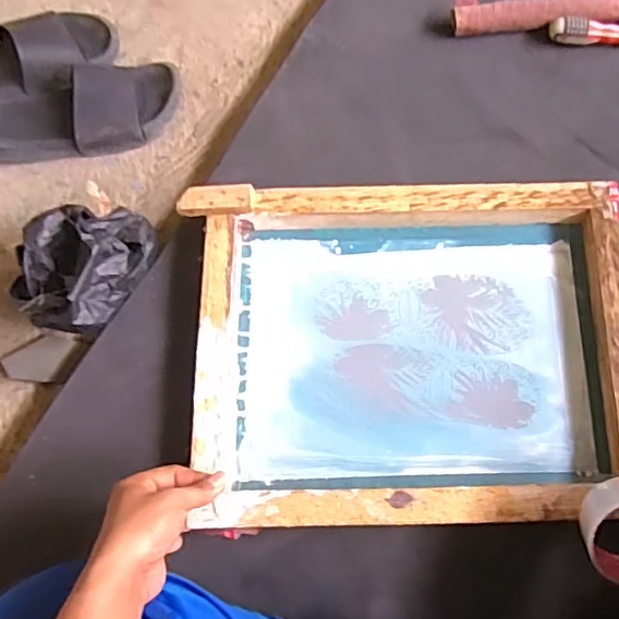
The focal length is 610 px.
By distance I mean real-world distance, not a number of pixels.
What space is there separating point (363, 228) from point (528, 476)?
1.110 ft

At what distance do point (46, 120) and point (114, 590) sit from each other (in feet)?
2.170

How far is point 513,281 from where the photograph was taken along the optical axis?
684mm

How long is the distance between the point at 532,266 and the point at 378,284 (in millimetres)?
181

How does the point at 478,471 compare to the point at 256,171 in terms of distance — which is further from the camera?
the point at 256,171

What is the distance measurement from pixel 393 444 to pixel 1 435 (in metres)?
0.455

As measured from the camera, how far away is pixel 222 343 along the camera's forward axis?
0.679 metres

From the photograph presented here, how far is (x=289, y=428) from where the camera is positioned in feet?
2.168

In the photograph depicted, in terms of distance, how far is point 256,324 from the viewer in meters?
0.709

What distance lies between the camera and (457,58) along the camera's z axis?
79.9 cm

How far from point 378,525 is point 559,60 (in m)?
0.627

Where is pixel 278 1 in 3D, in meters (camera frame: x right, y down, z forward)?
(-0.039, -0.444, 0.925)

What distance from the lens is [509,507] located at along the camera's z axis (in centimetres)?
57.2

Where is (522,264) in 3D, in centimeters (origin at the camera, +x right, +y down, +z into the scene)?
(25.0, -5.2, 68.9)

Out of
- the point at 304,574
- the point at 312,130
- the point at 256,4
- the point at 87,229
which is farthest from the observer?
the point at 256,4

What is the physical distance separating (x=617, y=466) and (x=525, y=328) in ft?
0.581

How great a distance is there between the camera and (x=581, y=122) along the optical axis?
2.430 ft

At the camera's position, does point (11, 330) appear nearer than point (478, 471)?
No

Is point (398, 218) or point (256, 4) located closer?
point (398, 218)

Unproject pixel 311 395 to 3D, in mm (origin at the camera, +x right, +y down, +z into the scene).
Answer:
(4, 96, 670)

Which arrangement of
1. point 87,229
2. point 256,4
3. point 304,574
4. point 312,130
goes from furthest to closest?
point 256,4
point 312,130
point 87,229
point 304,574

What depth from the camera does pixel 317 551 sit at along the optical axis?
2.000 ft

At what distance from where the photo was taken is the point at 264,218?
0.719m
